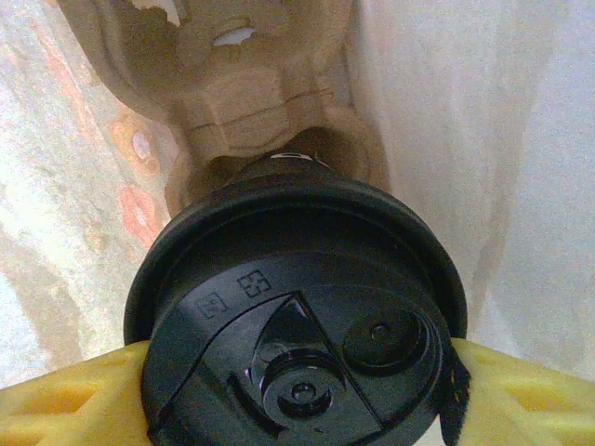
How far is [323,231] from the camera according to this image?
7.8 cm

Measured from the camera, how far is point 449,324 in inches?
3.97

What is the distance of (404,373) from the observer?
0.272ft

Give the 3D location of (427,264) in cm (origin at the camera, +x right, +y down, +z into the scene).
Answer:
(3.4, 1.0, 9.3)

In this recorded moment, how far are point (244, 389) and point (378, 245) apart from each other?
0.043 m

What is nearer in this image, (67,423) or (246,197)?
(67,423)

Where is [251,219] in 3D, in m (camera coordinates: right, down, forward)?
(-0.009, -0.001, 0.083)

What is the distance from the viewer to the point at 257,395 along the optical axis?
79mm

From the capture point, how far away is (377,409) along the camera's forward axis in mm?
86

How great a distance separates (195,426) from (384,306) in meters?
0.050

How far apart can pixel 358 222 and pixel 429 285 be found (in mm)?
25

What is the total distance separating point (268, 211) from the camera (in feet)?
0.274

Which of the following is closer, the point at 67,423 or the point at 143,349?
the point at 67,423

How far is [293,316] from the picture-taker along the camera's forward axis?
73mm

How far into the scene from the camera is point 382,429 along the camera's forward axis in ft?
0.289

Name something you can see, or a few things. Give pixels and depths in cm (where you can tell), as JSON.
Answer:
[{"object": "coffee", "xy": [288, 269], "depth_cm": 7.1}, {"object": "bag wall", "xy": [482, 139], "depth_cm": 19.5}, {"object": "brown tray", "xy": [250, 103]}]

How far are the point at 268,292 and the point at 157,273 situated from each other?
0.031 m
